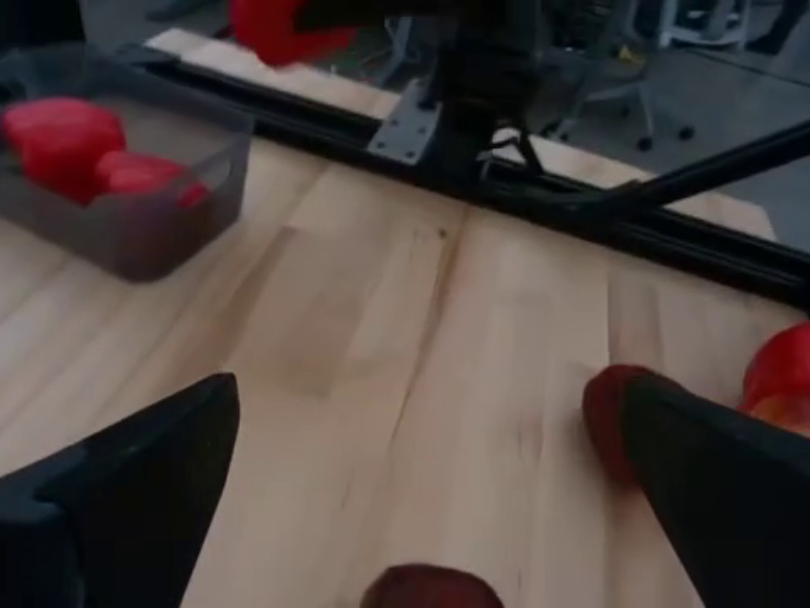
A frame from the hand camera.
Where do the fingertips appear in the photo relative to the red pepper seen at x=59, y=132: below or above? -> below
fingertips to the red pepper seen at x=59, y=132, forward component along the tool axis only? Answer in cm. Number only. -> 28.9
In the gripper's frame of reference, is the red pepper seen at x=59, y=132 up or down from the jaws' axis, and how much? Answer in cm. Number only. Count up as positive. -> 4.3
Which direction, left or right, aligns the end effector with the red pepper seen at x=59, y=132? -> left
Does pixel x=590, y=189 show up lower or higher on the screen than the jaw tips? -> higher
